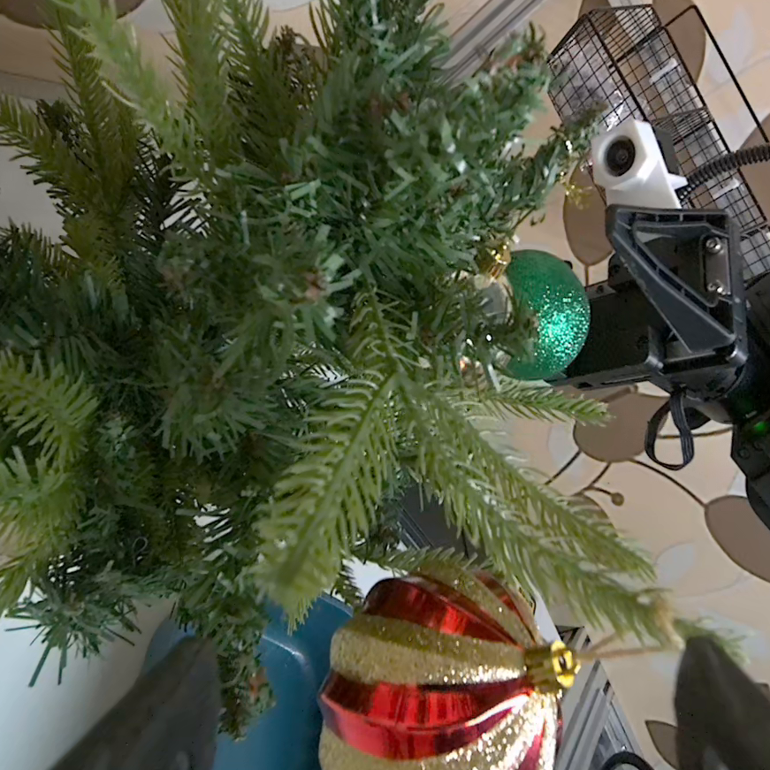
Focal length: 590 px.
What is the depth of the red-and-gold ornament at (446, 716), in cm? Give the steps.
Real span ≈ 6.8 cm
Opposite edges: (323, 686), (556, 744)
Span in the image = sqrt((556 - 323)^2 + (744 - 686)^2) = 240 px
Distance = focal length * real span / span in the image = 590 * 6.8 / 240 = 16.7 cm
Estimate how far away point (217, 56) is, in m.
0.174
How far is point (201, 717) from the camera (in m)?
0.088
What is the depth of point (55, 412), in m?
0.166
